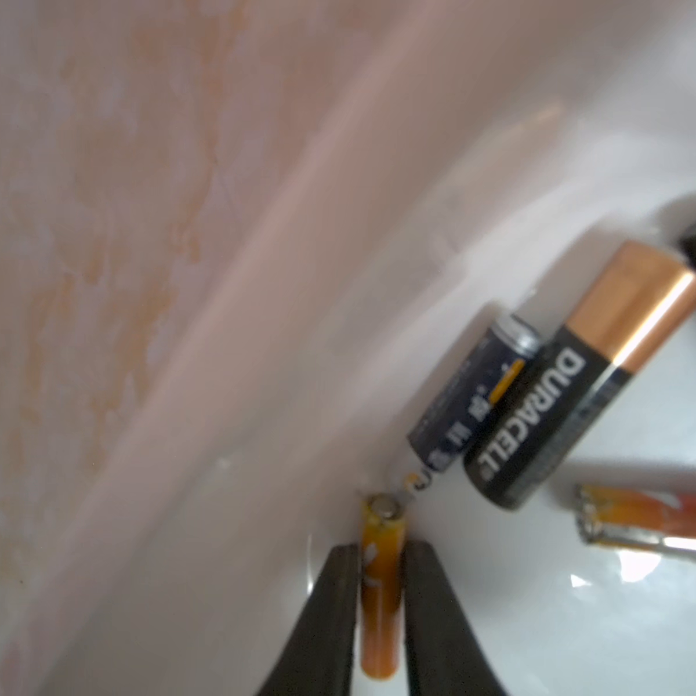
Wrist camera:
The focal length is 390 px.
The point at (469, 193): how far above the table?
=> 0.0 centimetres
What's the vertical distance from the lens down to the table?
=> 8.0 centimetres
